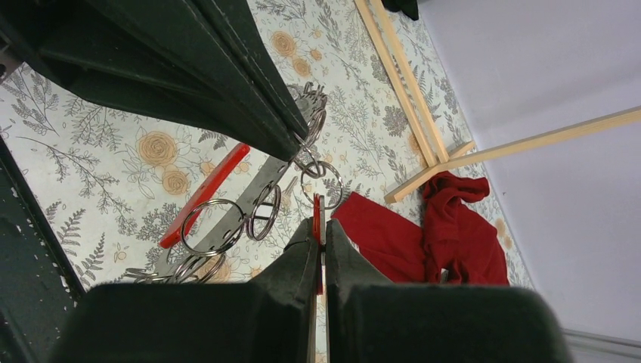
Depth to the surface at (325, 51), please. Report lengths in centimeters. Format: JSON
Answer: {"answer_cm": 51.4}
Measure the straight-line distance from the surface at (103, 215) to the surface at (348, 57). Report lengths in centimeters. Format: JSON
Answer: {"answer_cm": 41.6}
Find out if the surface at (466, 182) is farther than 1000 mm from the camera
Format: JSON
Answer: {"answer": false}
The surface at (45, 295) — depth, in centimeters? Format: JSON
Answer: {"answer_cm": 28.3}
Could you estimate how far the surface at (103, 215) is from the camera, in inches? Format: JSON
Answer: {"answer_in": 12.5}
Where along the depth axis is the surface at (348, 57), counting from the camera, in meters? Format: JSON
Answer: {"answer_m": 0.540}
